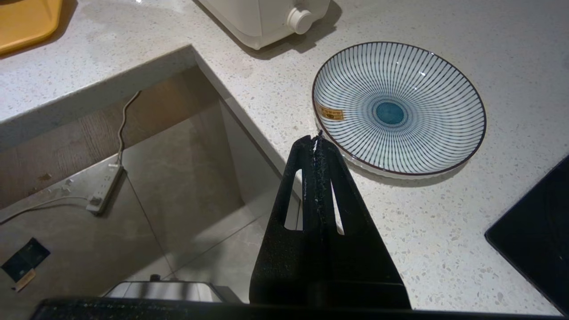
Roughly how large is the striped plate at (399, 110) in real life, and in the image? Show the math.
Actual size ≈ 17.9 cm
Opposite edges: (312, 94), (485, 127)
Apparent size = sqrt((485 - 312)^2 + (127 - 94)^2) = 176 px
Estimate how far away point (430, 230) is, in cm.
26.0
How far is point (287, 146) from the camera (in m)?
0.310
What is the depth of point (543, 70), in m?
0.365
